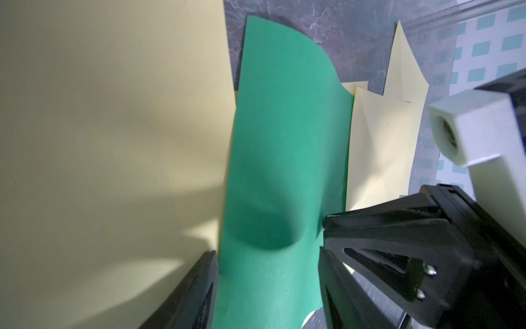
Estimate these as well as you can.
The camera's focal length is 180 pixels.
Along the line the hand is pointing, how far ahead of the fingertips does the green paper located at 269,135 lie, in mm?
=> 37
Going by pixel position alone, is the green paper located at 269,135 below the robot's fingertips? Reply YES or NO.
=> NO
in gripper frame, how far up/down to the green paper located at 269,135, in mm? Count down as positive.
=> -53
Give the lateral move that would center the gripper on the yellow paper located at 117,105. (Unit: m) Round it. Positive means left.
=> 0.05
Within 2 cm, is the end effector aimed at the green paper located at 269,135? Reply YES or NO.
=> NO
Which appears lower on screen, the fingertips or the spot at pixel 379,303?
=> the spot at pixel 379,303
